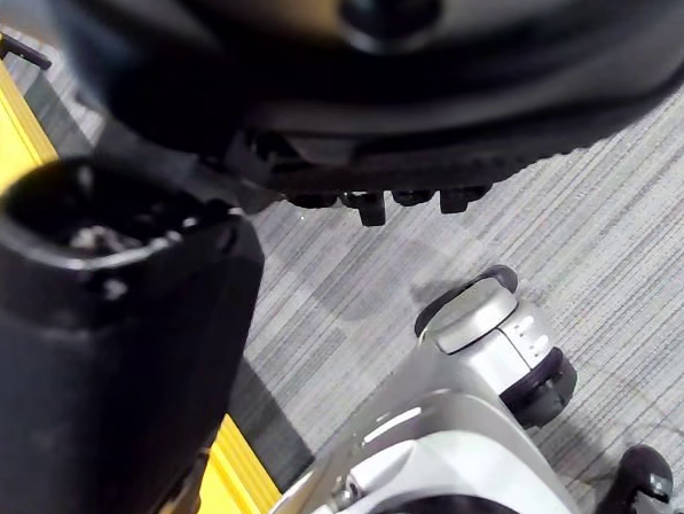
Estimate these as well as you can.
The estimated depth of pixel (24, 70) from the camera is 110.6 cm.
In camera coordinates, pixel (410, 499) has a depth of 10.0 cm.
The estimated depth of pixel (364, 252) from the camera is 67.2 cm.
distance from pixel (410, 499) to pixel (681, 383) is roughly 63.1 cm
